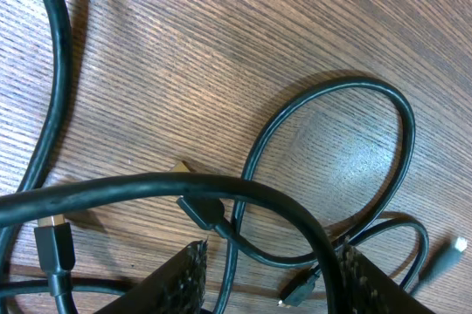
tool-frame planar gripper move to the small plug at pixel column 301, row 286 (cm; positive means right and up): (1.7, -8.5)
